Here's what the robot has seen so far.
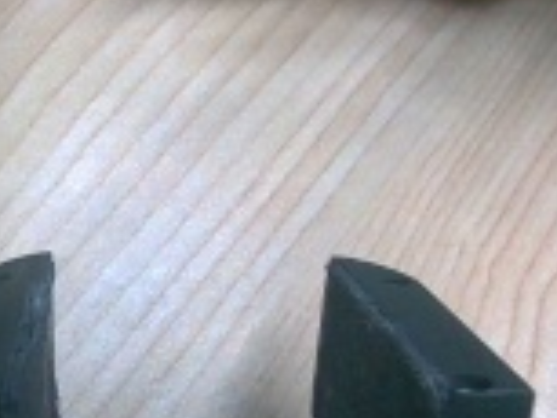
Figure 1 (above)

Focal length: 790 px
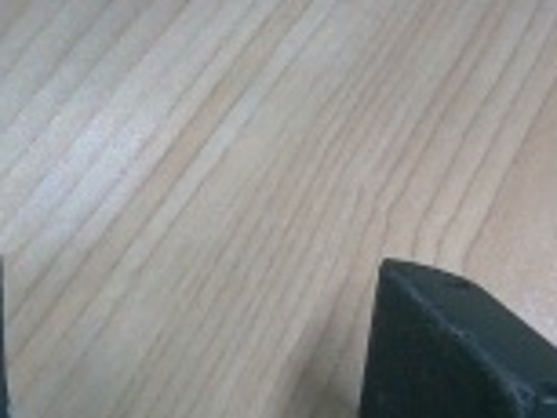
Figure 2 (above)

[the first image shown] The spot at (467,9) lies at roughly 6.9 inches from the camera.
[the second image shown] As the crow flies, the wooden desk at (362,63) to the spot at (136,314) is 2.5 inches.
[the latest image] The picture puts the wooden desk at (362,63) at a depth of 5.9 inches.
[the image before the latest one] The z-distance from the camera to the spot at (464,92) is 6.3 inches.
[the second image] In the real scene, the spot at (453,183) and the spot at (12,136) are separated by 2.9 inches, point to point.
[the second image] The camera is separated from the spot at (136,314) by 4.5 inches.
